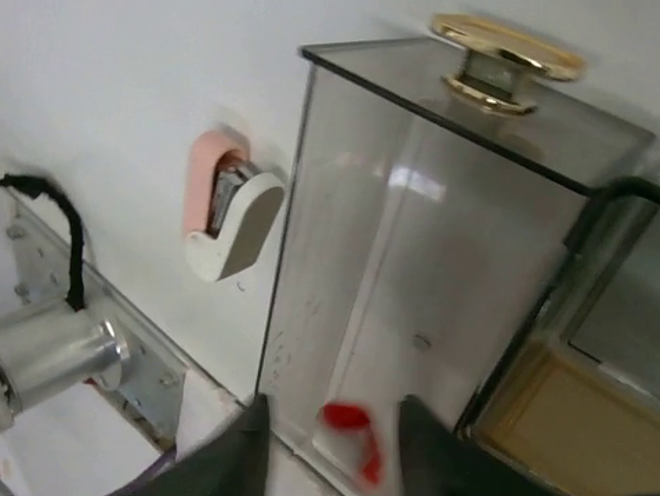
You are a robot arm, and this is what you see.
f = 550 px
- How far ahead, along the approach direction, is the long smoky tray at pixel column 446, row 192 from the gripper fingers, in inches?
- 3 inches
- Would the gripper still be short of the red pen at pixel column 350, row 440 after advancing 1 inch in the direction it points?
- yes
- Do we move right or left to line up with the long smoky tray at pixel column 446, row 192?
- right
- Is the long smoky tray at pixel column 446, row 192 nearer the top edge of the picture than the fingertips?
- yes
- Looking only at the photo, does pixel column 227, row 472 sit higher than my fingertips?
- no
